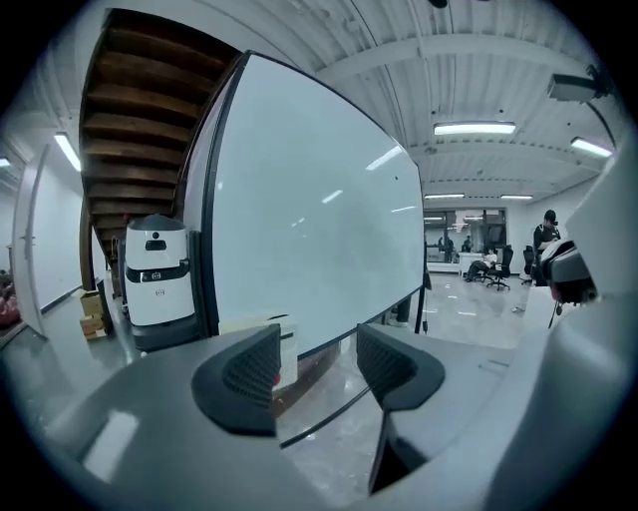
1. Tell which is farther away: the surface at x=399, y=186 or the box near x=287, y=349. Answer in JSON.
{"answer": "surface at x=399, y=186"}
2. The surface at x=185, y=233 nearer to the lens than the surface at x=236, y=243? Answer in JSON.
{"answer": false}
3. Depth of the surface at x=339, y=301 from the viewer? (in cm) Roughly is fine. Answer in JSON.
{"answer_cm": 43}
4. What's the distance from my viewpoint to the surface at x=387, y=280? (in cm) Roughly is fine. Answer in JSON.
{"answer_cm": 60}
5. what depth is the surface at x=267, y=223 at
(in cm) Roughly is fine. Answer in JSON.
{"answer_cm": 30}
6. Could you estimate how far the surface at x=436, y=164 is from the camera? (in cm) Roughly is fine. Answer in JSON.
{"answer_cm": 252}
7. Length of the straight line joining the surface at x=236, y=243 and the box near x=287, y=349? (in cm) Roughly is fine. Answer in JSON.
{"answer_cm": 21}
